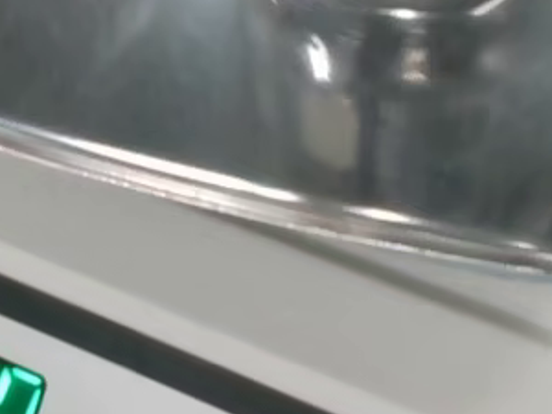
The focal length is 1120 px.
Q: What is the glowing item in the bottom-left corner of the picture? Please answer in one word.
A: Light
Q: Could you estimate how far the spot at (181, 365) is from the camera? Round it. Tell me briefly.
A: The spot at (181, 365) sits about 0.17 m away.
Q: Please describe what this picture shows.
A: The picture is a blurry close-up of a shiny, reflective metallic object with a curved rim above a pale surface, with a dark diagonal stripe and a small illuminated element toward the lower left.
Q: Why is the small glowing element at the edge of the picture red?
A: The small glowing element is green, not red.
Q: Find the real distance, not the image one, between the spot at (78, 392) and the point seen at (402, 383). Round it. Tell me briefly.
A: roughly 0.05 m
